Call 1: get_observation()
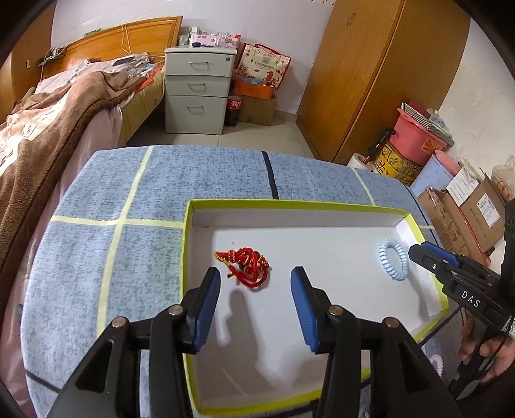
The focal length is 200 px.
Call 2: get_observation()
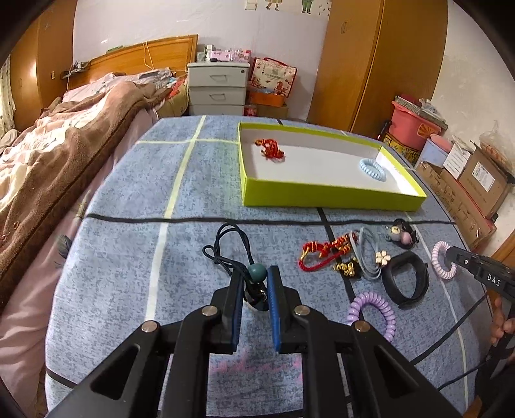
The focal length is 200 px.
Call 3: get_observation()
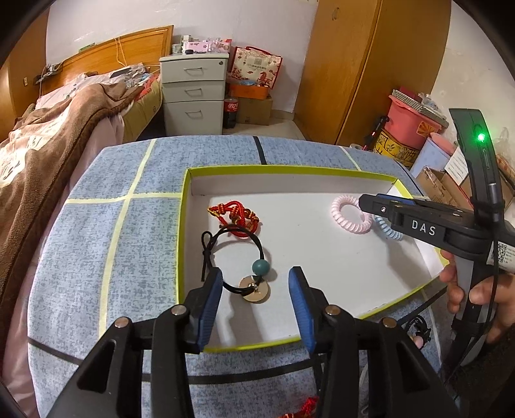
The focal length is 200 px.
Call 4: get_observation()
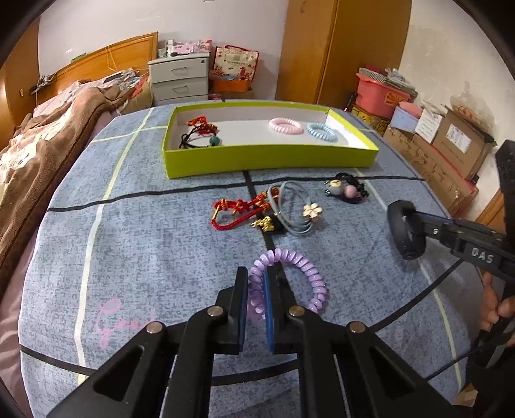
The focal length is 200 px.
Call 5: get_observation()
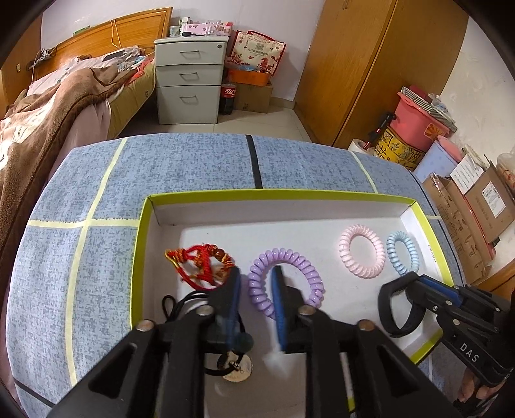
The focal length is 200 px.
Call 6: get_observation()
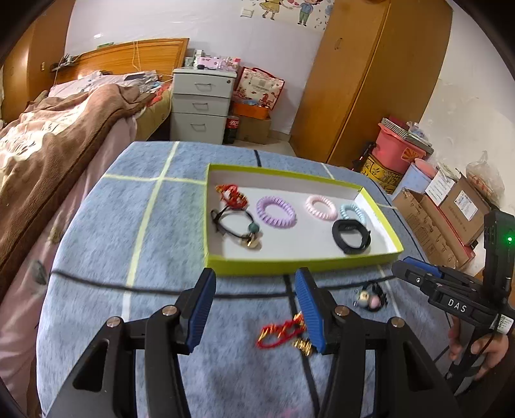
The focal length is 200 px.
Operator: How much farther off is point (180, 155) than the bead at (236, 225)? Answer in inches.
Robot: 3.1 inches
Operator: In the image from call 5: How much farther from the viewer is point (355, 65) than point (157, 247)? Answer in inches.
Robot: 19.9 inches
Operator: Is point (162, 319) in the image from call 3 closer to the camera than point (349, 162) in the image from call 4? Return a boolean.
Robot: true
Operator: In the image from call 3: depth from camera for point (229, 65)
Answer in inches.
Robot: 42.4 inches
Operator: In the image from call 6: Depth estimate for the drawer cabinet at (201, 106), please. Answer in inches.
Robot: 42.7 inches
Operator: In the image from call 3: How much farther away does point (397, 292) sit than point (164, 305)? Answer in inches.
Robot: 1.0 inches
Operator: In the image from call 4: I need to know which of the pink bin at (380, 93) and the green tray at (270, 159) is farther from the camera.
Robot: the pink bin
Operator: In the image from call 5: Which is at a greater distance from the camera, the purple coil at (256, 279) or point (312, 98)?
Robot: point (312, 98)
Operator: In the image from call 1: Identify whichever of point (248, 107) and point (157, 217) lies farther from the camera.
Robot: point (248, 107)
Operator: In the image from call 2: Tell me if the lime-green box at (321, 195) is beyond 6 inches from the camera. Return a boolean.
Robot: true
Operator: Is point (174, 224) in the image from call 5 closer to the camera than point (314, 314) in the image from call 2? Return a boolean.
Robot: false
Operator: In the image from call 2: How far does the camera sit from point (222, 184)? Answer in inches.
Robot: 8.5 inches
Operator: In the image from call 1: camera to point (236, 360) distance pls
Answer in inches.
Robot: 4.4 inches
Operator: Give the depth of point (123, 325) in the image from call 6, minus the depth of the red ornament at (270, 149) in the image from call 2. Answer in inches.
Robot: -7.6 inches
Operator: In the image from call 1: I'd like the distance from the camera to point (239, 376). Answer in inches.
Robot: 4.1 inches
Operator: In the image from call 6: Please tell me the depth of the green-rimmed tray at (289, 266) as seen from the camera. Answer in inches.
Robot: 7.3 inches
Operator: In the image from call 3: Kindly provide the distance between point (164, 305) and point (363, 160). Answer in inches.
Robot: 13.9 inches
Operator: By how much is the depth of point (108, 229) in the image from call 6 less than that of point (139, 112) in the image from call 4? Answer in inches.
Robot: 5.6 inches
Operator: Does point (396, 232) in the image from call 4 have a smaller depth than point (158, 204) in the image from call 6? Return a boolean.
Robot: true
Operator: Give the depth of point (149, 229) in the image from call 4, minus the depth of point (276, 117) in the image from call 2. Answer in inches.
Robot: -51.9 inches
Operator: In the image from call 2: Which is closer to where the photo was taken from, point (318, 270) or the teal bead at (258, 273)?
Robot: the teal bead at (258, 273)
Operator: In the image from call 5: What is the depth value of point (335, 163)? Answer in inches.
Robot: 8.9 inches
